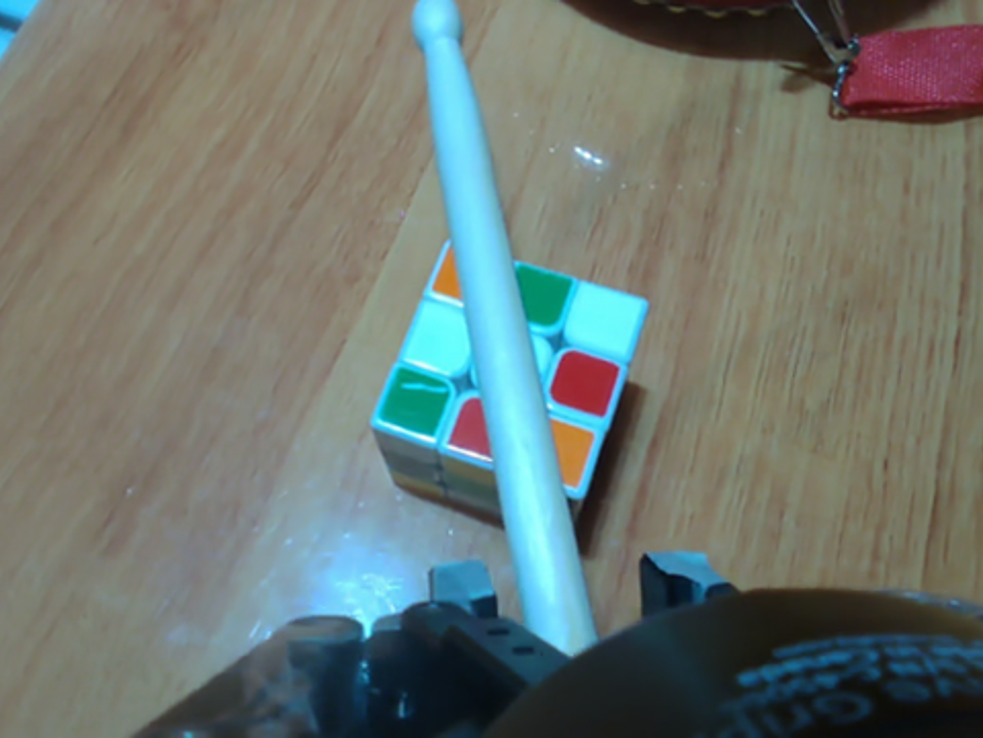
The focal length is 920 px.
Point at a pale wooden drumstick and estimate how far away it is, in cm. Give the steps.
Location: (486, 267)
Endpoints: (469, 333), (525, 320)
Size in the image = √((525 - 469)² + (333 - 320)²) = 57 px
True size ≈ 1.4 cm
Distance = focal length × true size / size in the image = 920 × 1.4 / 57 = 22.6 cm
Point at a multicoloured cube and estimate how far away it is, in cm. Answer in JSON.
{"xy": [584, 384], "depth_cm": 22.6}
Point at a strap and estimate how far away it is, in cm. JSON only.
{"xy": [947, 74], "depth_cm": 30.0}
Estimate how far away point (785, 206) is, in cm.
30.1
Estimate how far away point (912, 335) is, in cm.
28.3
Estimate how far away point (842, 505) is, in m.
0.267
